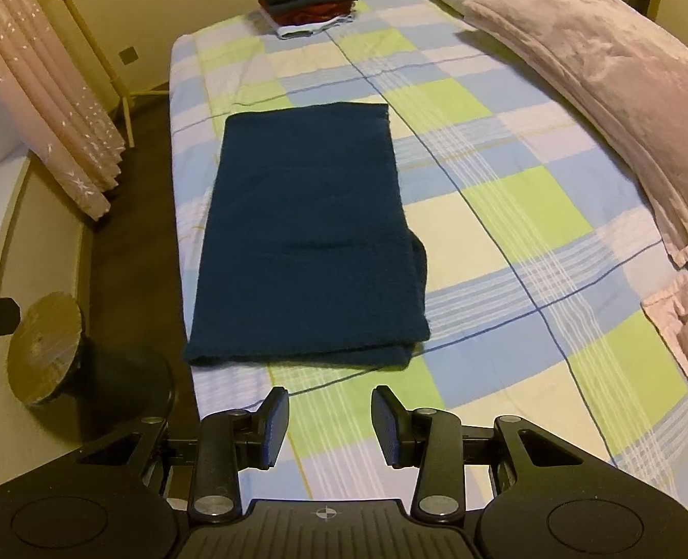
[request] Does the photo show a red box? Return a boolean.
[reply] false
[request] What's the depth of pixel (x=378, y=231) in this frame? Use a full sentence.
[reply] In this image, the depth of pixel (x=378, y=231) is roughly 19.2 in.
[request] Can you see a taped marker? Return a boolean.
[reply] false
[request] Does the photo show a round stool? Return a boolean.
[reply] true
